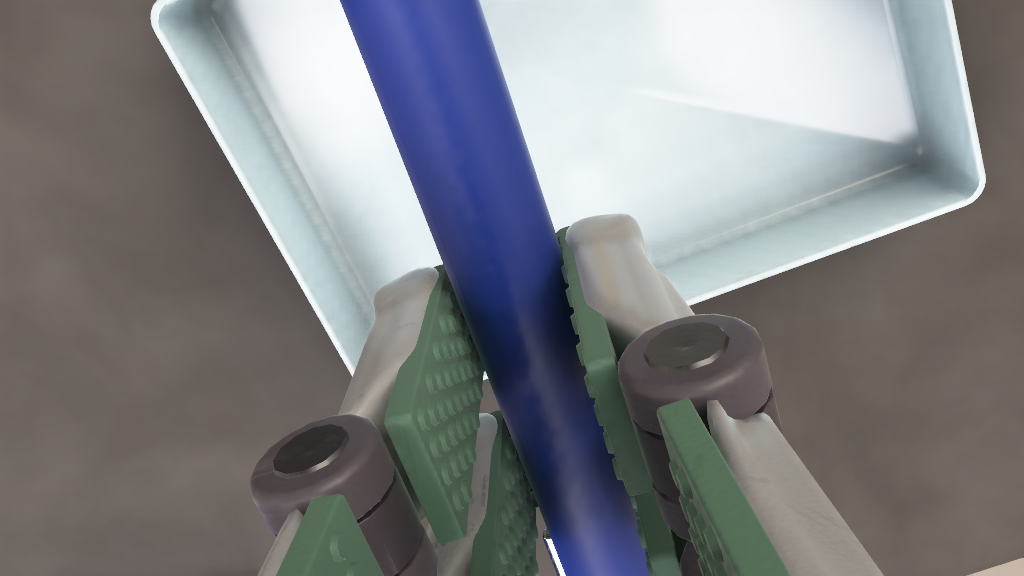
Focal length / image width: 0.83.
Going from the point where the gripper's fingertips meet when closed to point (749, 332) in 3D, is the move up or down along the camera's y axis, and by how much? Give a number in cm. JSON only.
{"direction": "up", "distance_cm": 1.7}

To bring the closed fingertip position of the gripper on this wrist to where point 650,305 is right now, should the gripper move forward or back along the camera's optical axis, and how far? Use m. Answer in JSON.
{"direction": "back", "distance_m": 0.028}

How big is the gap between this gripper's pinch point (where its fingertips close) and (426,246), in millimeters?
122

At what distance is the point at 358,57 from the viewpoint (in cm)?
22.5

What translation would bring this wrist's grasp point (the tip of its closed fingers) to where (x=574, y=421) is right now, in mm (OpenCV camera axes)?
(4, -1, 0)

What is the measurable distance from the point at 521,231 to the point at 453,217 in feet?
0.033

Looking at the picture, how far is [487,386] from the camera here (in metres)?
0.269

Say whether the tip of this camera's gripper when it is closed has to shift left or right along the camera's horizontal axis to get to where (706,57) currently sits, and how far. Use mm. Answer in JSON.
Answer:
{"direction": "right", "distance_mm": 45}

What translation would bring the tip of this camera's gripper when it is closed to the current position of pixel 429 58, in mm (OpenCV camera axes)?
(-17, -52, -23)

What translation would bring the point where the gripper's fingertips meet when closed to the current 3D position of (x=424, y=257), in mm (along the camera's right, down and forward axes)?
(-32, -31, 114)

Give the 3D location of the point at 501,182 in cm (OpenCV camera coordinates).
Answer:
(-0.1, -1.5, 11.9)

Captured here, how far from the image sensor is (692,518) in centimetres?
7.9

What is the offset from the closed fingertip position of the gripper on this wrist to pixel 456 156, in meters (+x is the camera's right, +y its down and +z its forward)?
(-0.014, -0.040, -0.018)

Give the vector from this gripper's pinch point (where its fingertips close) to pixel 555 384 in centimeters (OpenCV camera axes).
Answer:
(0.1, -0.7, -0.3)

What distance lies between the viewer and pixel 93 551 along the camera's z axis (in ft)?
0.976

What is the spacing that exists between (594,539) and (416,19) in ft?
0.289

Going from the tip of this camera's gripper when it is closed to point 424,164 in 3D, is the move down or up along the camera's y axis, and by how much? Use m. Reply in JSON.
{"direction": "up", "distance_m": 0.039}

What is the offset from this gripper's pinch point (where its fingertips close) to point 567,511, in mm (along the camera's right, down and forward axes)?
(3, 15, 8)

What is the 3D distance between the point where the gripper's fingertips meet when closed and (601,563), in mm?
29

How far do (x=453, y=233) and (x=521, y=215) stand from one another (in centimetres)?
1.0
